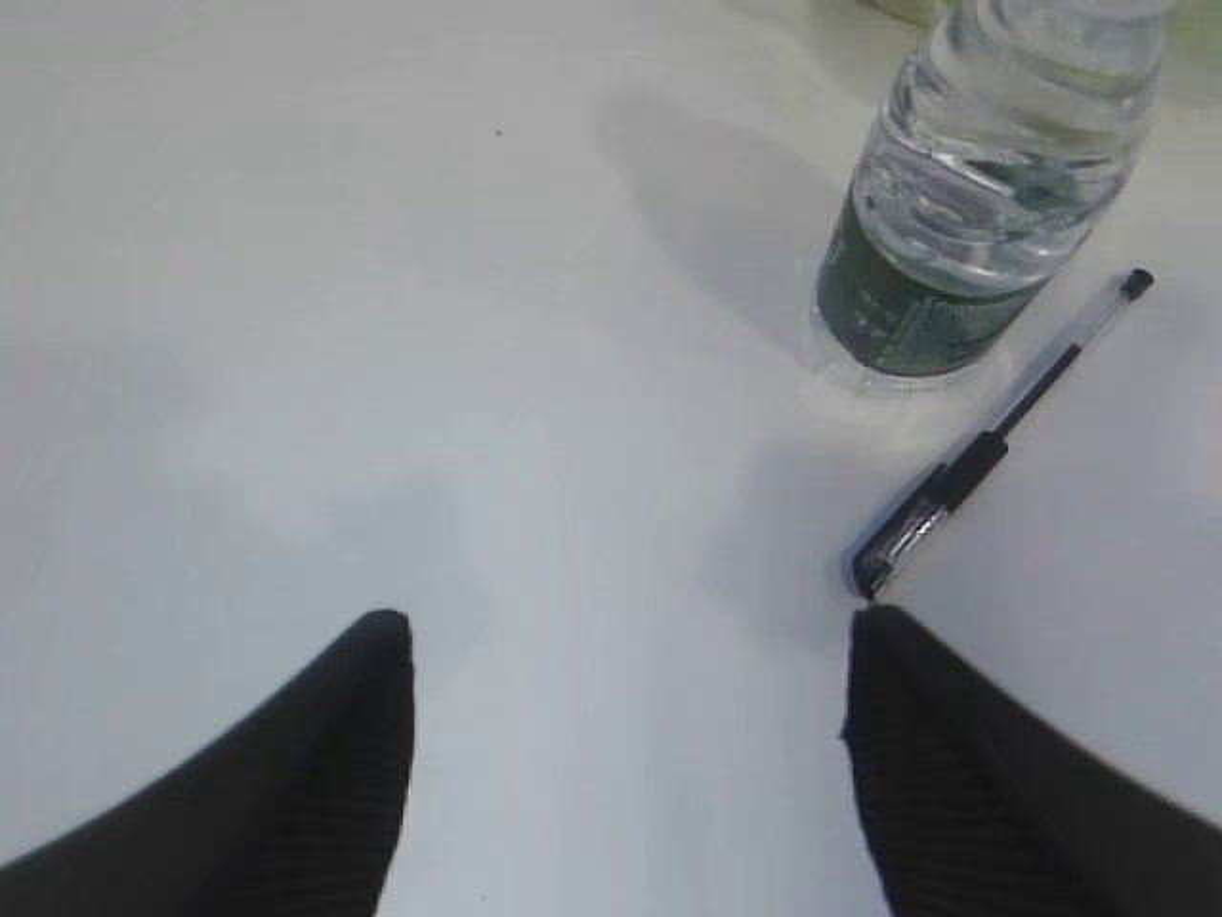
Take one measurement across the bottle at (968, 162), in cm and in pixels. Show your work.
True size ≈ 5.6 cm
Edges: (874, 122), (1099, 219)
Apparent size = √((1099 − 874)² + (219 − 122)²) = 245 px
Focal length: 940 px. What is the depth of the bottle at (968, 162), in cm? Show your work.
Distance from the camera = focal length × true size / apparent size = 940 × 5.6 / 245 = 21.5 cm
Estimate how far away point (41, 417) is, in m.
0.32
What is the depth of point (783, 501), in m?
0.31
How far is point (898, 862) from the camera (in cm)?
10.2
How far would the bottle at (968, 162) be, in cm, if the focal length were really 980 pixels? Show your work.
Distance from the camera = focal length × true size / apparent size = 980 × 5.6 / 245 = 22.4 cm
